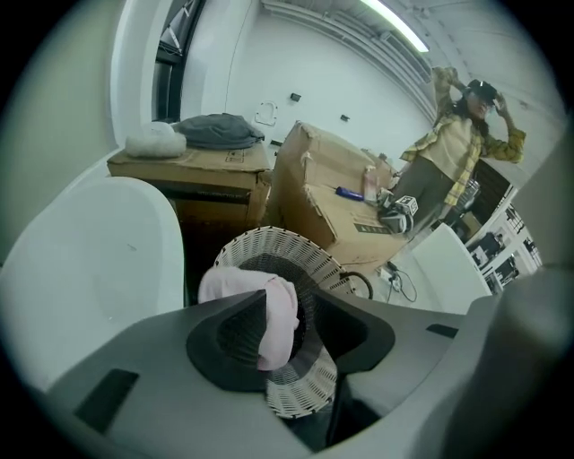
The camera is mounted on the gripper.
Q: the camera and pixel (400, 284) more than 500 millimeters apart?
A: Yes.
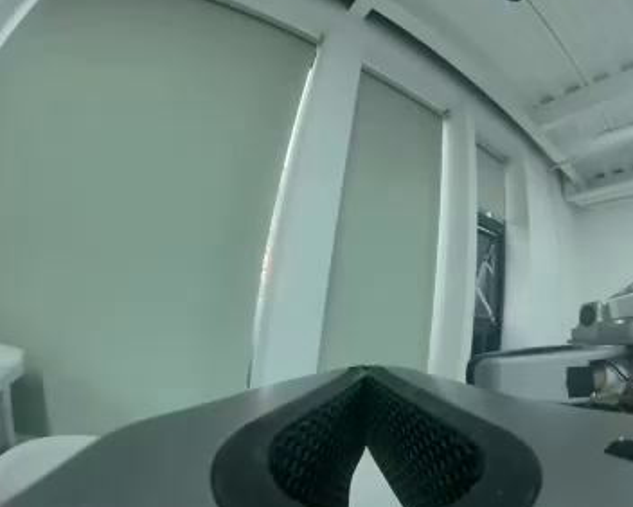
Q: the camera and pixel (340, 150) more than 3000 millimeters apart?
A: No.
